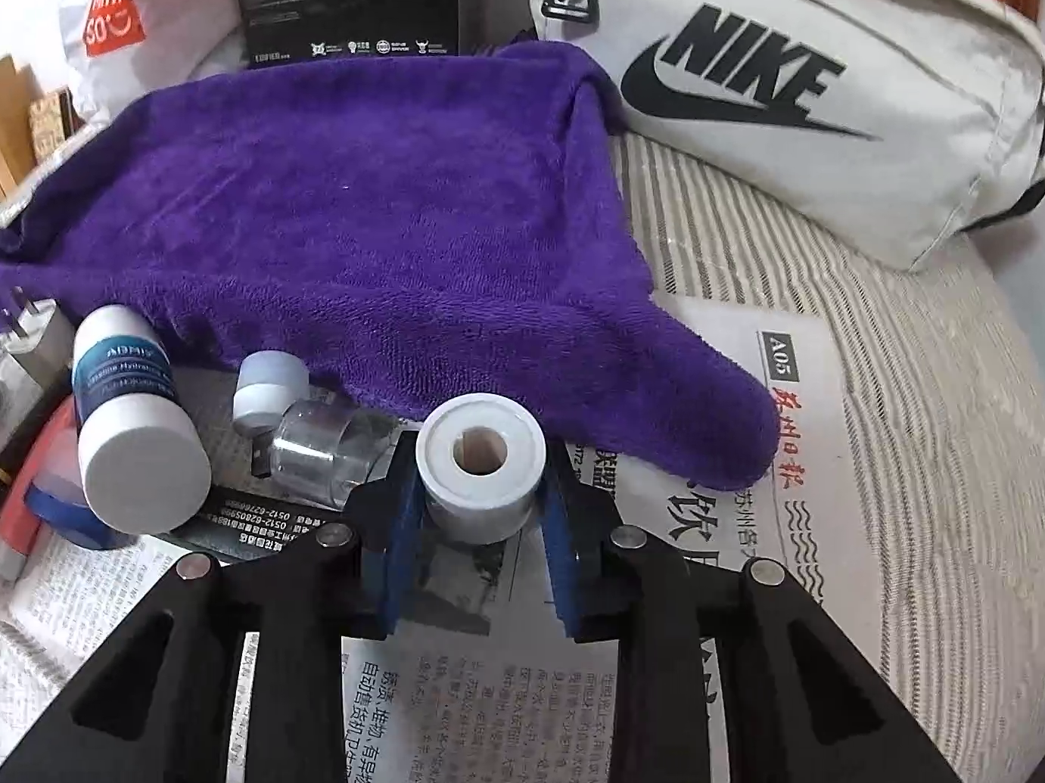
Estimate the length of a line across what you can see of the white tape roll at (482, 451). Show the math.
Physical span ≈ 2.8 cm
Opposite edges: (423, 483), (545, 451)
Span in pixels = sqrt((545 - 423)^2 + (483 - 451)^2) = 126 px
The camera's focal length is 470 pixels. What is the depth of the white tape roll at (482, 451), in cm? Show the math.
Distance = focal length * physical span / span in pixels = 470 * 2.8 / 126 = 10.4 cm
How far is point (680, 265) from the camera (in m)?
0.183
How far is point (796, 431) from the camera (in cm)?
12.3
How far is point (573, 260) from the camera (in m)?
0.148
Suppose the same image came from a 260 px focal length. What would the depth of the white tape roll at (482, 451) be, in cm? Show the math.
Distance = focal length * physical span / span in pixels = 260 * 2.8 / 126 = 5.8 cm
